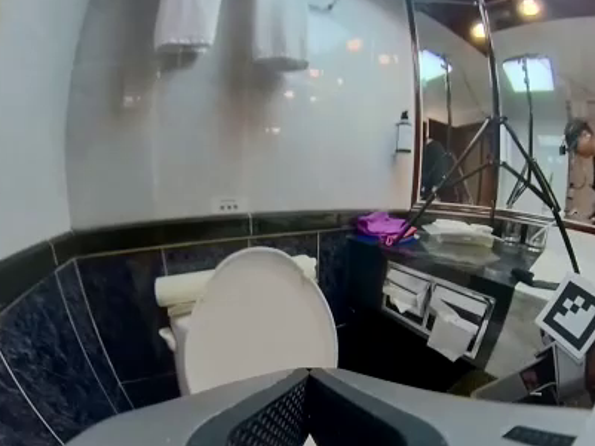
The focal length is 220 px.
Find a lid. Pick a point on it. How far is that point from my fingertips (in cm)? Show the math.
Where the fingertips would meet: at (321, 358), depth: about 11.0 cm
Lid: at (261, 319), depth: about 46.5 cm
Forward = object depth - fingertip depth = 46.5 - 11.0 = 35.5 cm
Right of the fingertips: about -10.4 cm
Down from the fingertips: about 8.3 cm
Straight-line distance = sqrt(forward^2 + right^2 + down^2) = sqrt(35.5^2 + (-10.4)^2 + 8.3^2) = 37.9 cm
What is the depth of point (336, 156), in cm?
69.0
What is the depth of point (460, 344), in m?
0.464
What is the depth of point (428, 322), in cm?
55.1
